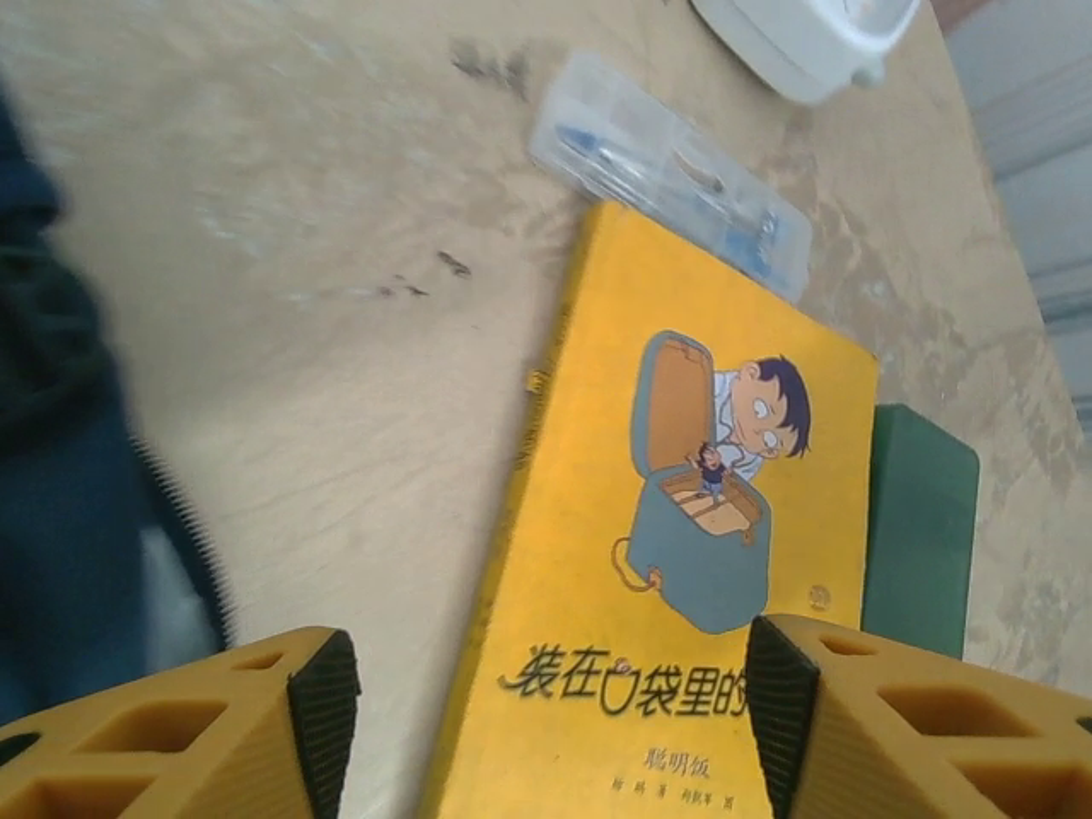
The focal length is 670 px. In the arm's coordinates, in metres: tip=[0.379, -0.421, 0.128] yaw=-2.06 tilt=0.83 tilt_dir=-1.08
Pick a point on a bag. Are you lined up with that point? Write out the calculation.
Bag: at (69, 512)
Spot straight below the gripper: (346, 594)
Offset right in the image: about -0.062 m
Offset up in the image: about 0.019 m
Image right, in the arm's axes = (cos(yaw), sin(yaw)) = (cos(-2.06), sin(-2.06)) = (-0.470, -0.883)
Image up, in the arm's axes = (-sin(yaw), cos(yaw)) = (0.883, -0.470)
Move = offset right * image right + offset up * image up = -0.062 * (-0.470, -0.883) + 0.019 * (0.883, -0.470) = (0.046, 0.046) m
Target = tip + move = (0.379, -0.421) + (0.046, 0.046) = (0.425, -0.375) m
Length of the move = sqrt(0.046^2 + 0.046^2) = 0.065 m
Lined up (within 0.02 m)? 0.065 >= 0.02, so no
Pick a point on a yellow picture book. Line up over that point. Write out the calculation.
Yellow picture book: at (683, 563)
Spot straight below the gripper: (346, 594)
Offset right in the image: about 0.108 m
Offset up in the image: about 0.008 m
Image right, in the arm's axes = (cos(yaw), sin(yaw)) = (cos(-2.06), sin(-2.06)) = (-0.470, -0.883)
Image up, in the arm's axes = (-sin(yaw), cos(yaw)) = (0.883, -0.470)
Move = offset right * image right + offset up * image up = 0.108 * (-0.470, -0.883) + 0.008 * (0.883, -0.470) = (-0.044, -0.099) m
Target = tip + move = (0.379, -0.421) + (-0.044, -0.099) = (0.335, -0.520) m
Length of the move = sqrt((-0.044)^2 + (-0.099)^2) = 0.108 m
Lined up before moving (within 0.02 m)? 0.108 >= 0.02, so no
